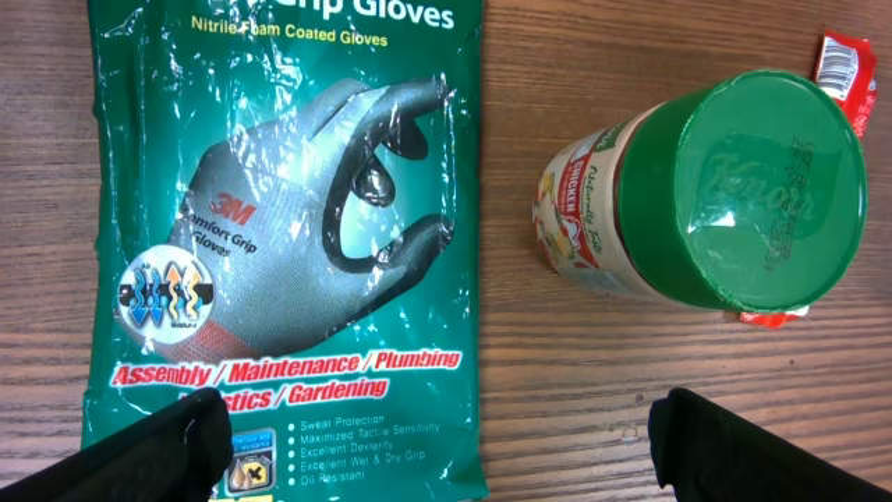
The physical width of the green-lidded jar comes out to 6 centimetres.
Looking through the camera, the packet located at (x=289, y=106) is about 16 centimetres away.
